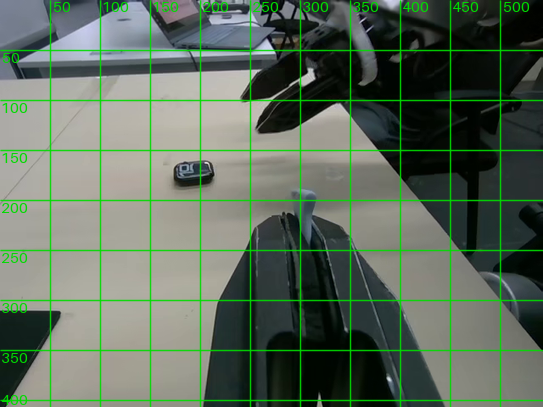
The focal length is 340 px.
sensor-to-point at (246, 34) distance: 40.8 inches
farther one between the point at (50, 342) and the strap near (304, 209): the point at (50, 342)
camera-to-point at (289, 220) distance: 3.3 inches
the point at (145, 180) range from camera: 13.5 inches
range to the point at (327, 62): 10.5 inches
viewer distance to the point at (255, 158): 14.9 inches
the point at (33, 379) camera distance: 7.2 inches
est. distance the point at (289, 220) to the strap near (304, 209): 0.3 inches
